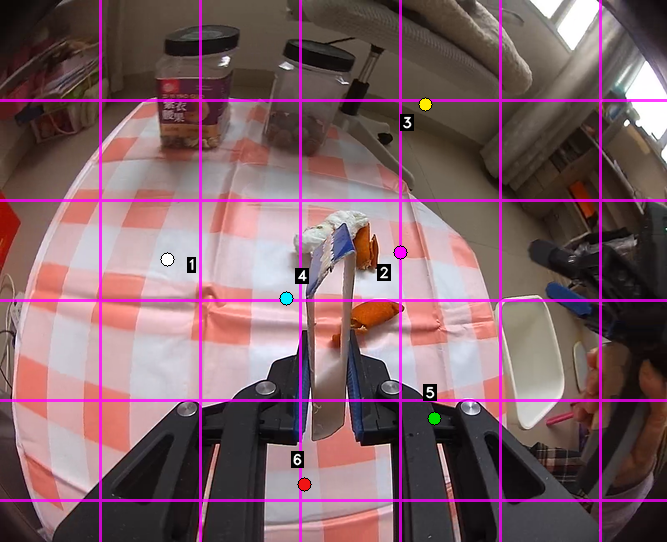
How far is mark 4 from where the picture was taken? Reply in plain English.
In this image, the depth of mark 4 is roughly 24.3 centimeters.

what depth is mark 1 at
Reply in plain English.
Judging by eye, mark 1 is 21.9 centimeters from the camera.

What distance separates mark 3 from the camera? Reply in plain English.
Mark 3 lies at roughly 104.8 centimeters from the camera.

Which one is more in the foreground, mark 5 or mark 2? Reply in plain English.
Of mark 5 and mark 2, the camera is closer to mark 5.

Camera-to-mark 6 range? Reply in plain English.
In camera coordinates, mark 6 has a depth of 16.7 centimeters.

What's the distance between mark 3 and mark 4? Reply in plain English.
The actual distance between mark 3 and mark 4 is close to 132.9 centimeters.

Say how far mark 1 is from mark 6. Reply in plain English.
In the real scene, mark 1 and mark 6 are separated by 24.6 centimeters, point to point.

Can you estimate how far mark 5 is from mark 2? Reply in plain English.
The straight-line distance between mark 2 and mark 5 is 26.6 centimeters.

